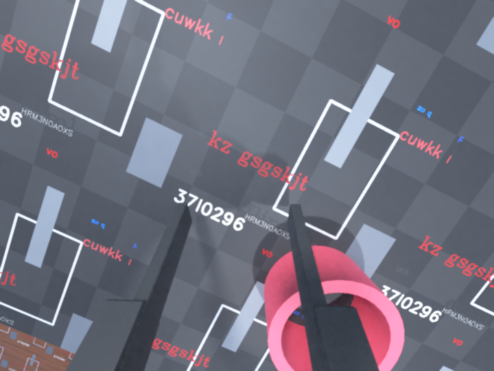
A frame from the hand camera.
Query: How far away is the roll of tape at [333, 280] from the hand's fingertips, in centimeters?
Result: 7.9 centimetres.
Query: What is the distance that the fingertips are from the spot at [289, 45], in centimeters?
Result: 13.4 centimetres.
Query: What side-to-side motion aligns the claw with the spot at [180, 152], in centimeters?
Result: Left: 5.1 centimetres.
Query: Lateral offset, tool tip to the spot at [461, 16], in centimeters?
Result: Right: 16.1 centimetres.
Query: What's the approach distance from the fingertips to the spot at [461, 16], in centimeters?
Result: 8.8 centimetres.
